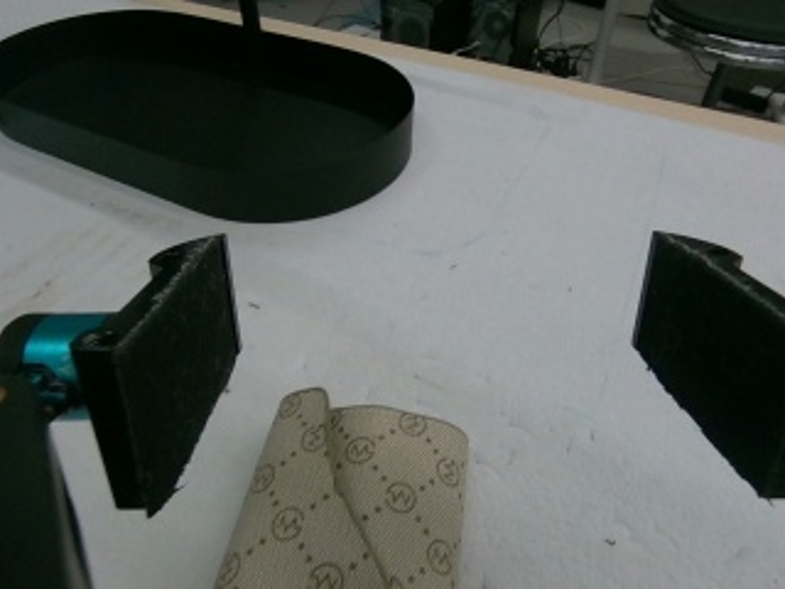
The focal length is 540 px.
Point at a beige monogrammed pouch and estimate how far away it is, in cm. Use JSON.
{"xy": [349, 523], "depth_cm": 13.3}
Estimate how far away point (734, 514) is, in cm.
16.5
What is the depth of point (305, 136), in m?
0.328
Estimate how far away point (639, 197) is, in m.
0.285
